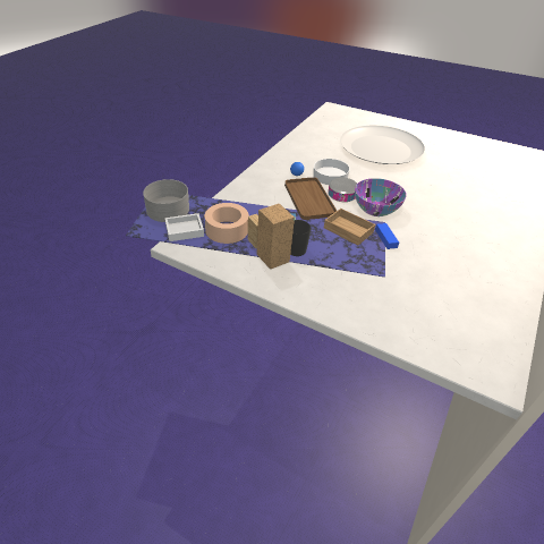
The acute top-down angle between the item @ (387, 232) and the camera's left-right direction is 78°.
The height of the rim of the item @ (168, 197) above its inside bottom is 5.5 centimeters.
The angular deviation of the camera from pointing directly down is 48°.
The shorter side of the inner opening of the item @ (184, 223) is 6.3 centimeters.
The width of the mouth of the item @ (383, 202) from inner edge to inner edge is 13.3 centimeters.
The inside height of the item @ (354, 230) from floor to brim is 2.4 centimeters.
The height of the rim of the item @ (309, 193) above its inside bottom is 1.1 centimeters.
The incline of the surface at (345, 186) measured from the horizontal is 1°.
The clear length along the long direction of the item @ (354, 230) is 10.1 centimeters.
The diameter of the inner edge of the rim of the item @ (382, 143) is 26.9 centimeters.
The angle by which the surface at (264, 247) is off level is 90°.
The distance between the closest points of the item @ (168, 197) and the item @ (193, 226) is 1.1 centimeters.
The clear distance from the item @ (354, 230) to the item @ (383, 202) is 3.7 centimeters.
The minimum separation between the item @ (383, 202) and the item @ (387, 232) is 3.3 centimeters.
